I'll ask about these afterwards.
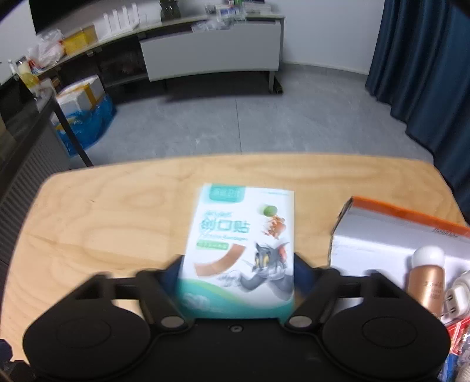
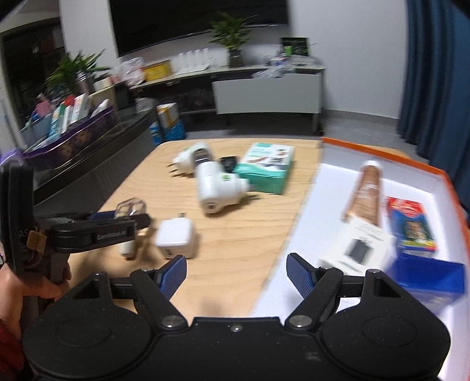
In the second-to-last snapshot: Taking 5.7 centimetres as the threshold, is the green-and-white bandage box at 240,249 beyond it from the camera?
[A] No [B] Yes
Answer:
B
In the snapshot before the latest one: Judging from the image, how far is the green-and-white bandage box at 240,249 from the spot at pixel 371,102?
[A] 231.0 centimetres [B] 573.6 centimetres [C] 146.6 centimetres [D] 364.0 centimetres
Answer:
C
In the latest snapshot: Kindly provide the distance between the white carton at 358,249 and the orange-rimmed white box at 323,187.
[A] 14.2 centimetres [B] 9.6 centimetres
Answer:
A
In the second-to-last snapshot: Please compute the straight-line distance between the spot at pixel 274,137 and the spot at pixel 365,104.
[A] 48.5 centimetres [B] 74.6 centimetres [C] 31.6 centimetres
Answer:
B
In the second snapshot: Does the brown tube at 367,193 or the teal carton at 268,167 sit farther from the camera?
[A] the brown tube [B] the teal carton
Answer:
B
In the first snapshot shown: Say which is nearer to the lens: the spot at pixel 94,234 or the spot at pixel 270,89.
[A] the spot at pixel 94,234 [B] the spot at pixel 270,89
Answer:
A
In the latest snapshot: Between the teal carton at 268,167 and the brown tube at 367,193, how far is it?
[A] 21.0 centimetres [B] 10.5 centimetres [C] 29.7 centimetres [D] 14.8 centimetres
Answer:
D
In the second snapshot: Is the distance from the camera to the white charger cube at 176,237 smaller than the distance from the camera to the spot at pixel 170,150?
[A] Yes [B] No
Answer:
A
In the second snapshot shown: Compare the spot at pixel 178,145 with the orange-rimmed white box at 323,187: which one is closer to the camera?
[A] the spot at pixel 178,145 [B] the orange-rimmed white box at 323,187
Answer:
B
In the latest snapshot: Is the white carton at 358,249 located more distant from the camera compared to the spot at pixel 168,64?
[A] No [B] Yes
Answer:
A
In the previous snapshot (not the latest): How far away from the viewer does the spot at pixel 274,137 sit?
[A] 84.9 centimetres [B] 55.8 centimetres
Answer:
A
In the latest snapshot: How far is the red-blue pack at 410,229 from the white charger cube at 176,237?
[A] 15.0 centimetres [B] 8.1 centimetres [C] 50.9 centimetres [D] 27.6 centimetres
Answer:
D
